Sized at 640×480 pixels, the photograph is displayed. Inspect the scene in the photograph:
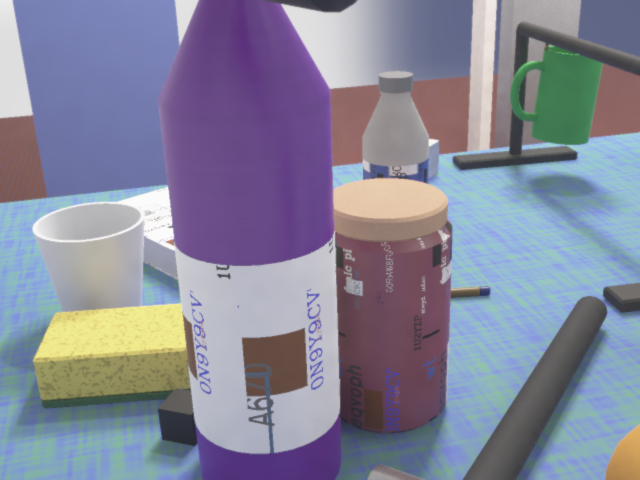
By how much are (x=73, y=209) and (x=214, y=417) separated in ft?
1.01

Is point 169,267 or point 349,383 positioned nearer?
point 349,383

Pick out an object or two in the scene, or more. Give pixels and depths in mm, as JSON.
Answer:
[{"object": "jar", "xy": [392, 302], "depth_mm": 476}, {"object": "mug", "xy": [560, 96], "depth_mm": 915}]

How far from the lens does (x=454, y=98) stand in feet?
16.14

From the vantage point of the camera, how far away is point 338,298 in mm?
491

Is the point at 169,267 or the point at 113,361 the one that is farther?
the point at 169,267

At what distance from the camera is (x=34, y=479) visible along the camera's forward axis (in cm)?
49.0

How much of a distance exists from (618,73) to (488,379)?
536.5 cm

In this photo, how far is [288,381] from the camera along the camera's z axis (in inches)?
16.84

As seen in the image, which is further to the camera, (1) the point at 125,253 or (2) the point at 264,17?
(1) the point at 125,253

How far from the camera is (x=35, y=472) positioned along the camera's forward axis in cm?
49.6

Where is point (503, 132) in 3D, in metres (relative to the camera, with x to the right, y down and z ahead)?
(0.477, -0.280, 2.068)

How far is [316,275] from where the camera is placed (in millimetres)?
417

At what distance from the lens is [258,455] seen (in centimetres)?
44.3

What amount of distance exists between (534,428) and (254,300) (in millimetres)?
202

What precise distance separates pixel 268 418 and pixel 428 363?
0.12 metres

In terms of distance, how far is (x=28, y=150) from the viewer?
164.26 inches

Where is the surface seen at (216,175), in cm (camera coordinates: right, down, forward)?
(-5.0, -3.1, 38.1)
